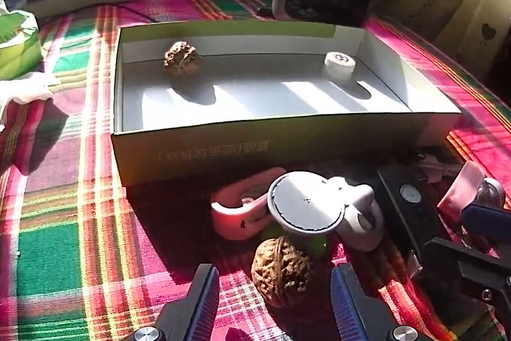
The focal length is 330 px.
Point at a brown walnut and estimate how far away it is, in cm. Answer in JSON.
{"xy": [282, 273], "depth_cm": 12.3}
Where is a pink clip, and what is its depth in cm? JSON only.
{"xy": [237, 209], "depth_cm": 14.1}
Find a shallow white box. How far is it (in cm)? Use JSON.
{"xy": [274, 142], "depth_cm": 17.4}
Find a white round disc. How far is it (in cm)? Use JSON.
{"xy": [306, 207], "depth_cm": 13.6}
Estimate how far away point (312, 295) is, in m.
0.142
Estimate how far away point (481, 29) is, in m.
0.708
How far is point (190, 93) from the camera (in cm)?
22.5
